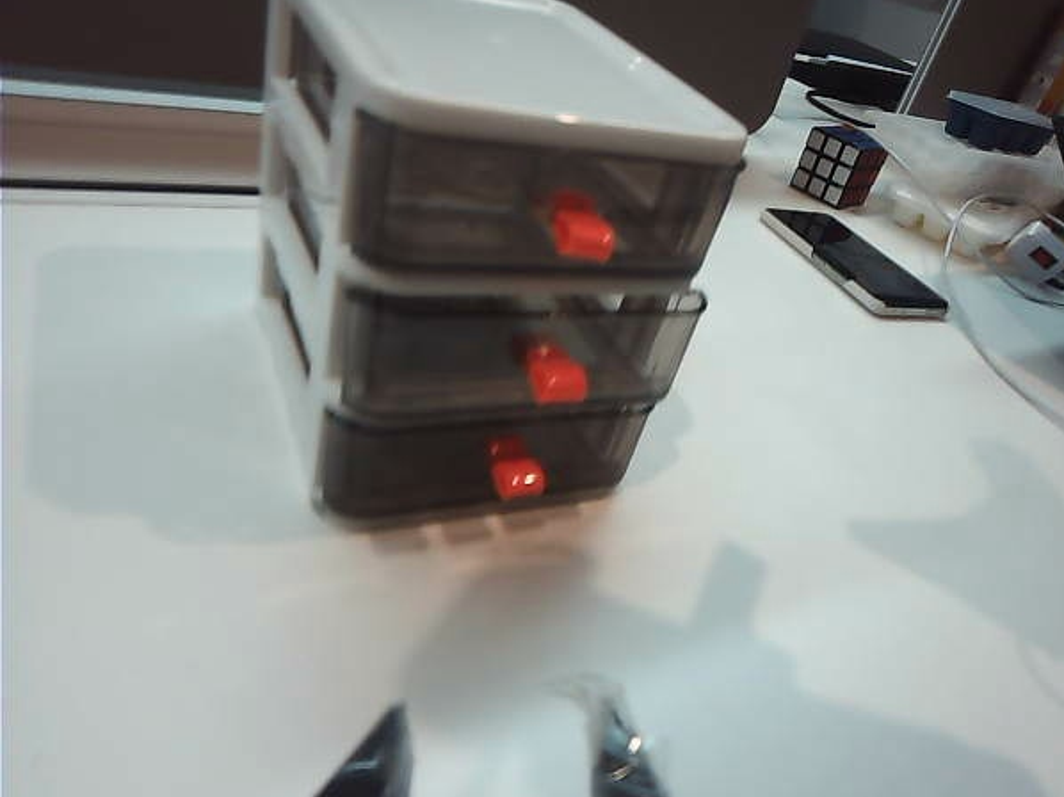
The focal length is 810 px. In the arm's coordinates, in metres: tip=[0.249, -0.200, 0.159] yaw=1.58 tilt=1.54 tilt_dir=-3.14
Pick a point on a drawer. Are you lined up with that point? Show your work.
Drawer: at (481, 271)
Spot straight below the gripper: below the picture
Gap right in the picture ≈ -0.022 m
Gap up in the picture ≈ 0.178 m
Picture right, in the arm's axes = (cos(yaw), sin(yaw)) = (cos(1.58), sin(1.58)) = (-0.009, 1.000)
Picture up, in the arm's axes = (-sin(yaw), cos(yaw)) = (-1.000, -0.009)
Move = gap right × picture right + gap up × picture up = -0.022 × (-0.009, 1.000) + 0.178 × (-1.000, -0.009) = (-0.178, -0.024) m
Target = tip + move = (0.249, -0.200) + (-0.178, -0.024) = (0.071, -0.224) m
Distance to move = √((-0.178)² + (-0.024)²) = 0.180 m
Lined up (within 0.02 m)? 0.180 ≥ 0.02, so no
